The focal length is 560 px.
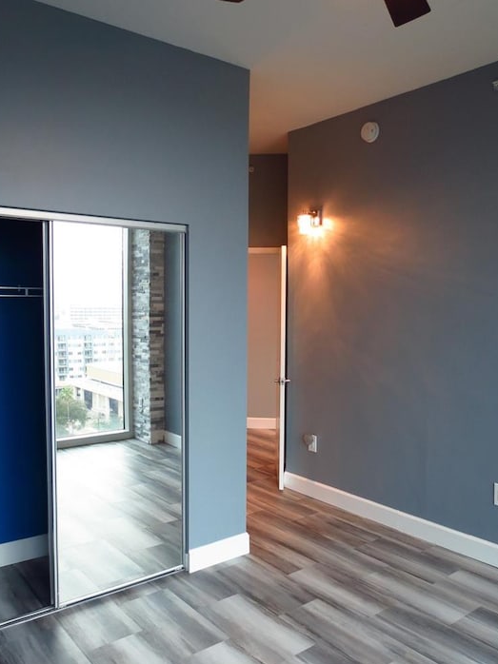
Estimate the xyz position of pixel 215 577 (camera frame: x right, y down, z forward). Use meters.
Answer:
(-0.19, 1.40, 3.21)

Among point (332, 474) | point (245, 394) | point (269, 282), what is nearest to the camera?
point (245, 394)

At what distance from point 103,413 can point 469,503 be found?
2.28 meters

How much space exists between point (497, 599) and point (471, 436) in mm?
917

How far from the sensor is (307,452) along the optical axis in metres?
4.59

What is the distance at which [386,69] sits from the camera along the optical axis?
3.37m

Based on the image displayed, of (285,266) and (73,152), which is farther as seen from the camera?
(285,266)

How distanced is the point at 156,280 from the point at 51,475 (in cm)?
116

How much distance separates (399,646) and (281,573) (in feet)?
2.79

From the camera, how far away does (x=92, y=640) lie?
8.53 ft

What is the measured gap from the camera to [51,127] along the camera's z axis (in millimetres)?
2722

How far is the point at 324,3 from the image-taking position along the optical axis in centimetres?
260

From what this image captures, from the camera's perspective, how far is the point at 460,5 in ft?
8.56

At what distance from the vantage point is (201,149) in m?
3.25

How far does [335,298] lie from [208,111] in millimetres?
1714

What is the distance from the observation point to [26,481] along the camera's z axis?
3.44 m

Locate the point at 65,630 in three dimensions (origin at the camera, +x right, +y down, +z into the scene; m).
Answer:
(-0.87, 1.42, 2.69)

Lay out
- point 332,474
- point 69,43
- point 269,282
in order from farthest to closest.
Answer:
point 269,282
point 332,474
point 69,43

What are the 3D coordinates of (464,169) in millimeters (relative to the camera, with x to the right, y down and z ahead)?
(1334, -1006, 3439)

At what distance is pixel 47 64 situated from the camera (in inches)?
106

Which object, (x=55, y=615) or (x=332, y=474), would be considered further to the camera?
(x=332, y=474)

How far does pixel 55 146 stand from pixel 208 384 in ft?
4.98
